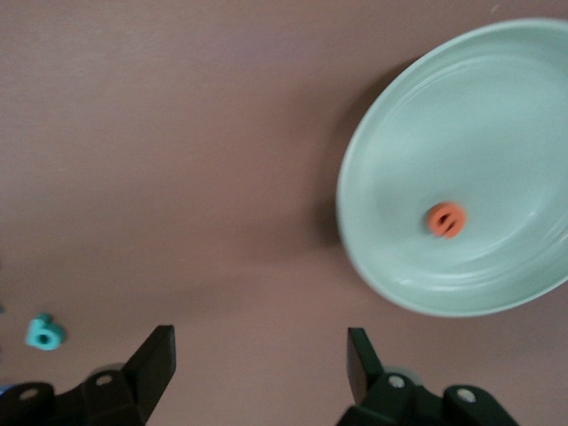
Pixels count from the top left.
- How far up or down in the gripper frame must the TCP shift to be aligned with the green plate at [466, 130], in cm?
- 10.7 cm up.
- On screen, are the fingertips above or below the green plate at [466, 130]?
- Below.
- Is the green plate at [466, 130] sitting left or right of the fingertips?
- Right.
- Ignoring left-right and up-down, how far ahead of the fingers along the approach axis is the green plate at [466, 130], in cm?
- ~7.5 cm.
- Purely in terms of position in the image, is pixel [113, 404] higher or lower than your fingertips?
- Lower.
